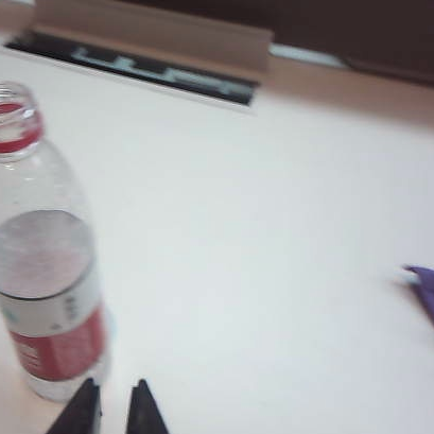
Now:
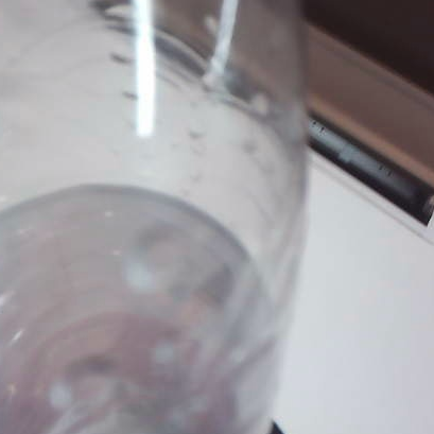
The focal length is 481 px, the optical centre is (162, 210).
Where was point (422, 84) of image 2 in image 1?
[224, 20]
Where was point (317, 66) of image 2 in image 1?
[161, 34]
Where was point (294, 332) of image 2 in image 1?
[161, 179]
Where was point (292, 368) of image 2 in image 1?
[161, 195]
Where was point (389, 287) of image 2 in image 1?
[221, 142]
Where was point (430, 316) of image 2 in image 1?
[248, 149]
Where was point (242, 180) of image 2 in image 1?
[123, 118]
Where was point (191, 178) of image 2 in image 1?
[90, 127]
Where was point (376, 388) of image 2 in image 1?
[212, 190]
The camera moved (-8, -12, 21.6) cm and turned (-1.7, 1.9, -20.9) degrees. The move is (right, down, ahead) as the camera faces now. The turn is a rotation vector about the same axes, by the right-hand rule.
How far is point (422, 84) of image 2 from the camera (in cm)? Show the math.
Same point in image 1: (224, 20)
Lens distortion: small
Corrected for the turn = (224, 20) rotated by (1.7, -1.9, 20.9) degrees = (275, 37)
Disparity in x = 275 - 422 = -147 px
Pixels from centre = 275 - 162 = 113 px
Depth = (focal length * move right - pixels from centre * move ahead) / disparity = (481 * (-8) - 113 * 21.6) / (-147) = (-3848 - 2440.8) / (-147) = -6288.8 / (-147) = 42.8 cm
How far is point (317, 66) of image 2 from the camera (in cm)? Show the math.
Same point in image 1: (161, 34)
Lens distortion: small
Corrected for the turn = (161, 34) rotated by (1.7, -1.9, 20.9) degrees = (211, 27)
Disparity in x = 211 - 317 = -106 px
Pixels from centre = 211 - 162 = 49 px
Depth = (focal length * move right - pixels from centre * move ahead) / disparity = (481 * (-8) - 49 * 21.6) / (-106) = (-3848 - 1058.4) / (-106) = -4906.4 / (-106) = 46.3 cm
